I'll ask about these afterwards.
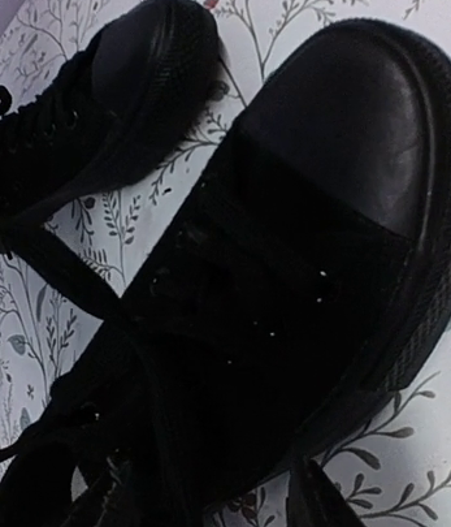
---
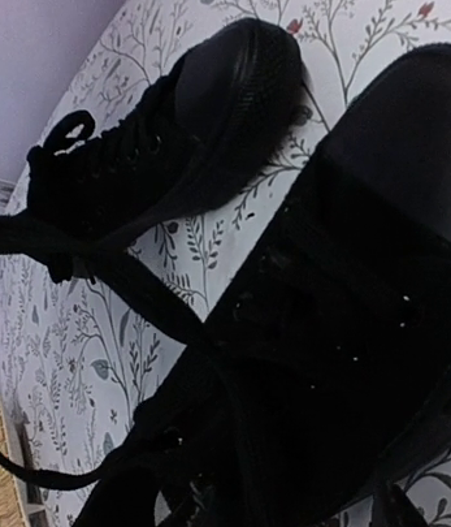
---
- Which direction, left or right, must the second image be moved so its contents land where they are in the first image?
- left
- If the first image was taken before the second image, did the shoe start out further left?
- yes
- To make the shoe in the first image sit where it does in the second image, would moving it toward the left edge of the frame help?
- no
